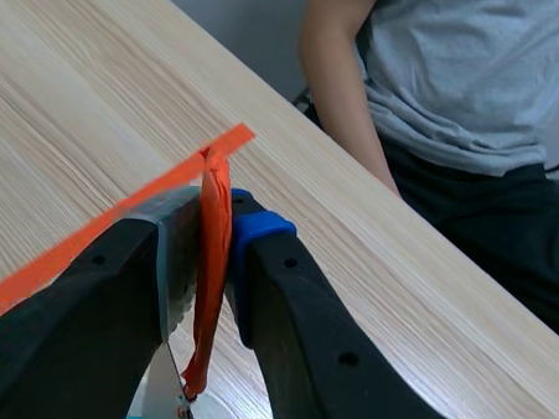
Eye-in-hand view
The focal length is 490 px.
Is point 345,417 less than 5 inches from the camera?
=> Yes
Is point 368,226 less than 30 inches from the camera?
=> Yes
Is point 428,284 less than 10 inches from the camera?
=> No
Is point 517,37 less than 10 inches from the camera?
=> No
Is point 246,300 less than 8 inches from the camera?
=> Yes
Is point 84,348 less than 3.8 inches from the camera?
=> Yes
